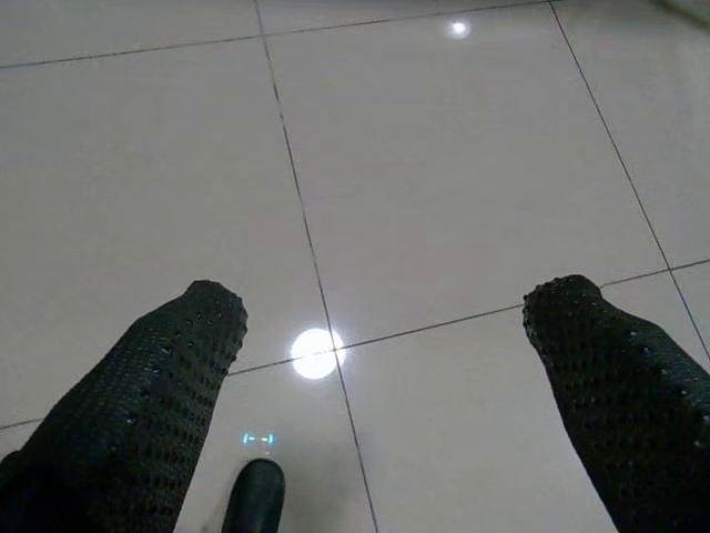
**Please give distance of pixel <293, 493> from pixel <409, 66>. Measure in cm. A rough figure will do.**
72 centimeters

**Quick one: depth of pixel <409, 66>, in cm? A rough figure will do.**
82 centimeters

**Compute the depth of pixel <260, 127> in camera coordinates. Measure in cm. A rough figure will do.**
75 centimeters

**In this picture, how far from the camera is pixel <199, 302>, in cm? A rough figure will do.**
9 centimeters

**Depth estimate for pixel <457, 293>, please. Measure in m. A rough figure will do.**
0.68 meters

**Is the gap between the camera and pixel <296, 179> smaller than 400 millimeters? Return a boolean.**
false

